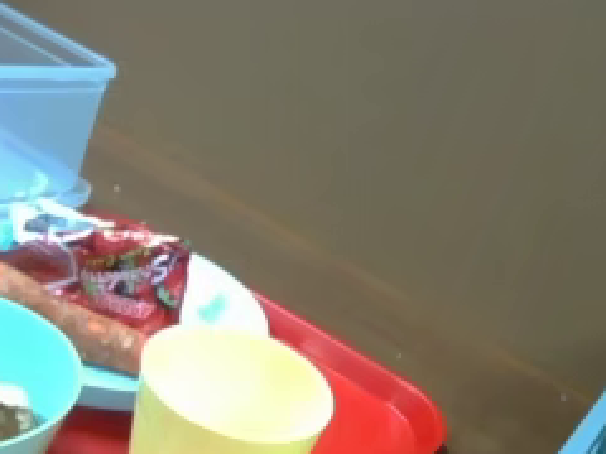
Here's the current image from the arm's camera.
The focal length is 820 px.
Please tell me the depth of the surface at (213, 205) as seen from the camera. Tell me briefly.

Looking through the camera, the surface at (213, 205) is about 72.1 centimetres away.

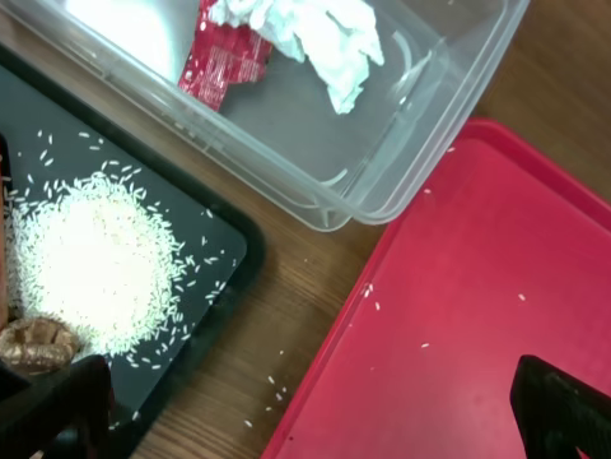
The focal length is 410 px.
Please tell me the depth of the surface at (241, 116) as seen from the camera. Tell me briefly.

Looking through the camera, the surface at (241, 116) is about 30.7 centimetres away.

